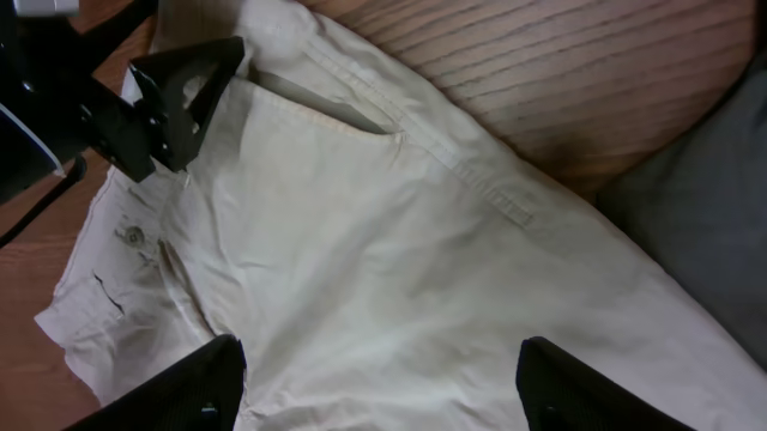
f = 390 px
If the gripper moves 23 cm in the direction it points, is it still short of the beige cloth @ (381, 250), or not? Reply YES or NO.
NO
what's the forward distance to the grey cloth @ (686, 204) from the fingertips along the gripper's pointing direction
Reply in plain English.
Roughly 10.8 cm.
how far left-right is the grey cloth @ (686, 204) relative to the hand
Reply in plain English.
Something like 15.3 cm to the right.
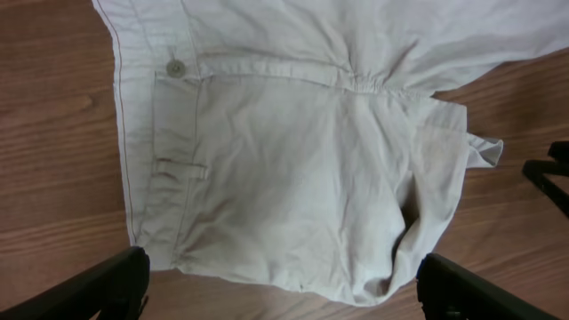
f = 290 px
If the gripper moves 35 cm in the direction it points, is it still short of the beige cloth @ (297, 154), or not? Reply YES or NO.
NO
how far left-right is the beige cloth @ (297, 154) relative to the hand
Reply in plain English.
Something like 1.3 cm to the right.
